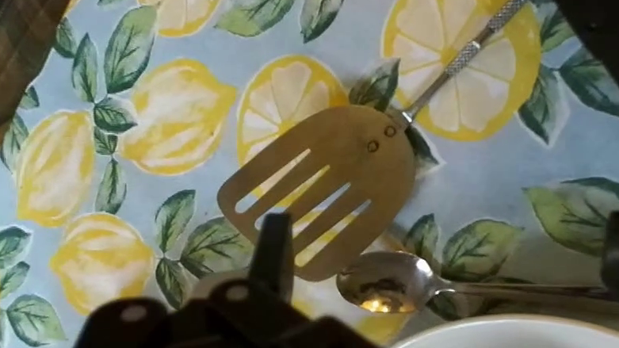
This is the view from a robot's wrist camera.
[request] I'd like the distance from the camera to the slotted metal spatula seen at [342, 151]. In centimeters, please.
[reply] Looks like 27.7cm.
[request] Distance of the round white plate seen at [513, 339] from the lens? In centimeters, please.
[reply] The round white plate seen at [513, 339] sits about 22.9cm away.
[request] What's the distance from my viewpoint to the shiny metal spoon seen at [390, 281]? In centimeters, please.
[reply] Approximately 25.9cm.
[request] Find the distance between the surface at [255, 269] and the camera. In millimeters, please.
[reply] 129mm from the camera.
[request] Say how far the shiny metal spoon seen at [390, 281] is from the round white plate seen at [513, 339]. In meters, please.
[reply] Just about 0.057m.
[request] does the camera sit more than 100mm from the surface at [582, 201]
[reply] yes
